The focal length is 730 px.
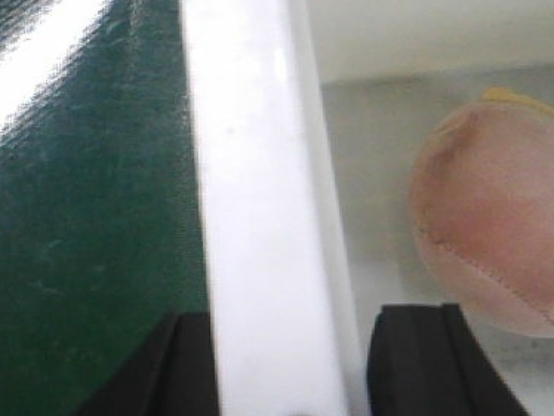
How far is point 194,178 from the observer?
12.30 inches

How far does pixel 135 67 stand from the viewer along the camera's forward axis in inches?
13.30

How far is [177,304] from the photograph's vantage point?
31.1 cm

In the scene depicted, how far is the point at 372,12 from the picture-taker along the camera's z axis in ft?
0.87

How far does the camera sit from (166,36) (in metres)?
0.34

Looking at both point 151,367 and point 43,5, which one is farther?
point 43,5

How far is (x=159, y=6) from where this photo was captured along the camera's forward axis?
344 mm

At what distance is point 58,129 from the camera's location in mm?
331

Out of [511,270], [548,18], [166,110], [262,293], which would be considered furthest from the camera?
[166,110]

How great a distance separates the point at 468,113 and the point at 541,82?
0.08 meters

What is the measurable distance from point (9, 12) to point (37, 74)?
34mm

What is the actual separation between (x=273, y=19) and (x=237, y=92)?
0.01 meters

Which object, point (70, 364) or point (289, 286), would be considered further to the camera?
point (70, 364)

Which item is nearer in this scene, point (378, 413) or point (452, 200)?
point (378, 413)

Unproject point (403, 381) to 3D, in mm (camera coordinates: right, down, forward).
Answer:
(15, 21, 89)

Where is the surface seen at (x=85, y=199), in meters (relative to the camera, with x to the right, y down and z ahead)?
(-0.084, -0.004, 0.325)

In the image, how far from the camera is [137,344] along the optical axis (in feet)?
1.02

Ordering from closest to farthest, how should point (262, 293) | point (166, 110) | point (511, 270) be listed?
point (262, 293) < point (511, 270) < point (166, 110)

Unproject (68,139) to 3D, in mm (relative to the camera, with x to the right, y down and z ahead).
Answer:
(-92, -31, 331)

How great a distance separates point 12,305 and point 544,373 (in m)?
0.22

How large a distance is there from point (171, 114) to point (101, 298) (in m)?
0.09

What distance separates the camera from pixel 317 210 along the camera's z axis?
9.0cm

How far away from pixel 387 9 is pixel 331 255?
0.20m
